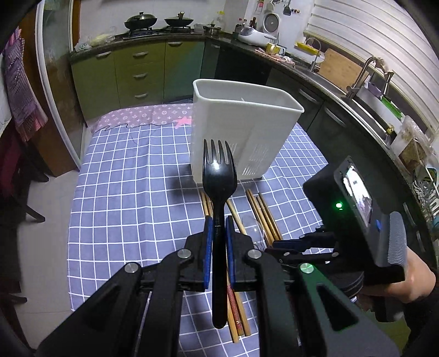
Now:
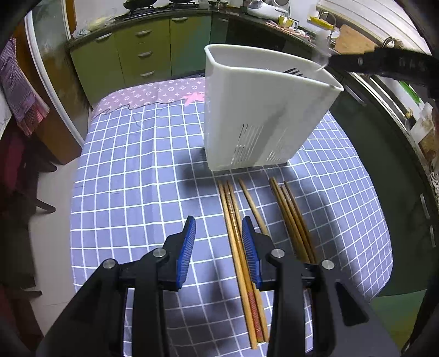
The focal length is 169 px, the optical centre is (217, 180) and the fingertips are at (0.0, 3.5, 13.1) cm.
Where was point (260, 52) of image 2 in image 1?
[238, 85]
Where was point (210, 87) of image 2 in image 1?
[196, 114]
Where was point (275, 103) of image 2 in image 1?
[247, 127]
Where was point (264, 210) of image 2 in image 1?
[241, 216]
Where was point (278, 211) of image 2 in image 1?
[253, 218]
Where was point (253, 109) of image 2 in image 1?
[228, 132]
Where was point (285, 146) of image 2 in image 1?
[257, 163]
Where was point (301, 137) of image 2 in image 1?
[271, 155]
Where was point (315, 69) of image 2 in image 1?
[283, 97]
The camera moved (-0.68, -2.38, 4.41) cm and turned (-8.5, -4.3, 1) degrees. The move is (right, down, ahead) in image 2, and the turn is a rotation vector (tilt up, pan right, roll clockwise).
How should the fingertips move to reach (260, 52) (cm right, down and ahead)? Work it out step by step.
Match in image 1: (238, 85)
Lens distortion: too large to triangulate
Estimated depth: about 14.0 cm
Right of the camera: about 4.6 cm
Down from the camera: about -13.7 cm
From the fingertips = (right, down, depth) - fingertips = (4.6, -13.7, 14.0) - (0.0, 3.5, 13.1) = (4.6, -17.2, 0.9) cm
Between the fingers? no
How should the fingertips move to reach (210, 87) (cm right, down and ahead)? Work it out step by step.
Match in image 1: (196, 114)
Lens distortion: too large to triangulate
Estimated depth: about 13.2 cm
Right of the camera: about -0.7 cm
Down from the camera: about -8.0 cm
From the fingertips = (right, down, depth) - fingertips = (-0.7, -8.0, 13.2) - (0.0, 3.5, 13.1) = (-0.7, -11.5, 0.1) cm
Between the fingers? no
